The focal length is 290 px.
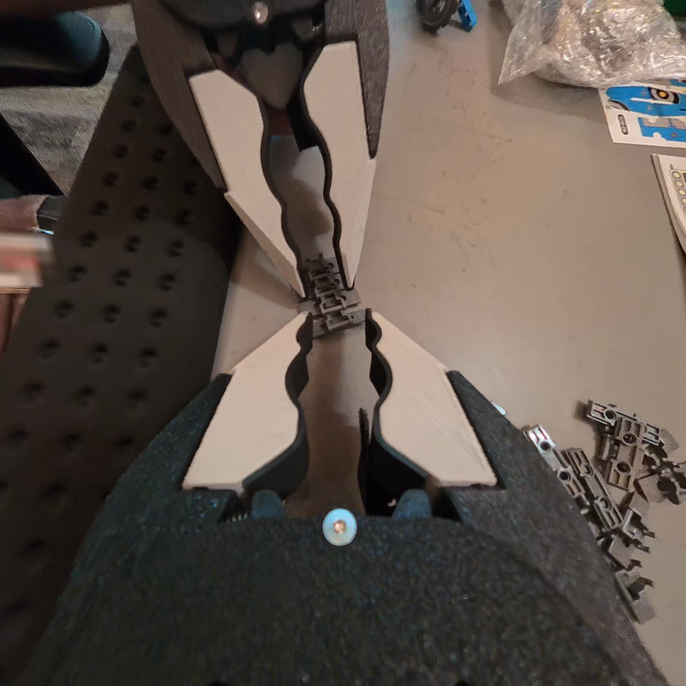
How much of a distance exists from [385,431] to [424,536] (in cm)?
2.7

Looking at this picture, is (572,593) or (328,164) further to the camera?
(328,164)

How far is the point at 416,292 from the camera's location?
0.188m

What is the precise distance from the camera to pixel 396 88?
0.779 ft

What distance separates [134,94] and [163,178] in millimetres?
74

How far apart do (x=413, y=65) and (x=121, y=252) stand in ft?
0.905

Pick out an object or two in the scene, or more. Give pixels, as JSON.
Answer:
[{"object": "chain", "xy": [330, 301]}]

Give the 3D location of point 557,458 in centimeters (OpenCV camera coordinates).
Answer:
(11.5, 6.2, 15.5)

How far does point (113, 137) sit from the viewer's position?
0.600 feet

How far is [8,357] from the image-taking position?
14.1cm

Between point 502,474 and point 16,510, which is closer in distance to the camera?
point 502,474

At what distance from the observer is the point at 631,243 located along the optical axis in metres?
0.206

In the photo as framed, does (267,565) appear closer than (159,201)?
Yes

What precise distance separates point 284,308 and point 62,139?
4.865ft

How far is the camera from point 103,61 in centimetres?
24.7

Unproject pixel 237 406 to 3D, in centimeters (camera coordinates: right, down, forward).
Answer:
(-3.0, 1.8, 8.2)

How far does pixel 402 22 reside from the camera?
260 mm

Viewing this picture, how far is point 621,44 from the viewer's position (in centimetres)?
21.1
